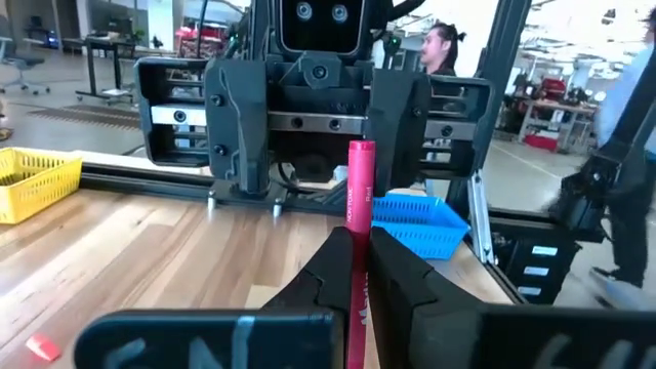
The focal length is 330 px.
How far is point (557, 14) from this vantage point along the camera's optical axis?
166.50 inches

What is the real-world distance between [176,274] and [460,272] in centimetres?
36.4

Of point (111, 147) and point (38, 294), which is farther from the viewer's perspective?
point (111, 147)

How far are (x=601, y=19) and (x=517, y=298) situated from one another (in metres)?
5.475

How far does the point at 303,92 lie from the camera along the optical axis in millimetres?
157

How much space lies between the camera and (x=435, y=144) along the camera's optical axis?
17.8cm

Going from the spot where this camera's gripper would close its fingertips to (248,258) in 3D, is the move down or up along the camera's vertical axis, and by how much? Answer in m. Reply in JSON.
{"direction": "down", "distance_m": 0.072}

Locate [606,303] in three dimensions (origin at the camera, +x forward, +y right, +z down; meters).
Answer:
(1.838, 1.546, 0.653)

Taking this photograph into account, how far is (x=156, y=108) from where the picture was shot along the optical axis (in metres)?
0.148

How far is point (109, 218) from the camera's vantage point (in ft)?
1.528

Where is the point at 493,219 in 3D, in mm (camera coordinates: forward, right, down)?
(596, 294, 59)

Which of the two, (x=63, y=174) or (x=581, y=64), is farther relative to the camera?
(x=581, y=64)

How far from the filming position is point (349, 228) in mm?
101

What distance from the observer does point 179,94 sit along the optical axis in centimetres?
15.1

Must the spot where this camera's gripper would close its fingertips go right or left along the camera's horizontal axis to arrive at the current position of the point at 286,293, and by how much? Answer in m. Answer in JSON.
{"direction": "left", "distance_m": 0.019}

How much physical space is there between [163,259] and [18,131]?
13.185ft

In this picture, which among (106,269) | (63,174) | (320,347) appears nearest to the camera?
(320,347)

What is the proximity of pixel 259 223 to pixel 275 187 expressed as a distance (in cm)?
9.4

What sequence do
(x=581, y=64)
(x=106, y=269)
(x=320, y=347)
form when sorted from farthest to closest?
(x=581, y=64) → (x=106, y=269) → (x=320, y=347)

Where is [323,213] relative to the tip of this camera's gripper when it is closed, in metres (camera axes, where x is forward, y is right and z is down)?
(0.463, -0.022, 0.026)

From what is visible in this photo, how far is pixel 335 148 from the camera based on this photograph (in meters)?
0.169

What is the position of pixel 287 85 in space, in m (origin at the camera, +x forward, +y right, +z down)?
(0.158, -0.020, -0.048)

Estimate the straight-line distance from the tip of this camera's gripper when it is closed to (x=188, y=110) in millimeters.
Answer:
101

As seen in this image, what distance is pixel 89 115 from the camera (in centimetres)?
418.5

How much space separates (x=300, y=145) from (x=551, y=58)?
546.9cm

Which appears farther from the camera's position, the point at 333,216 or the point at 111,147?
the point at 111,147

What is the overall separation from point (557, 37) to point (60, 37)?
22.248ft
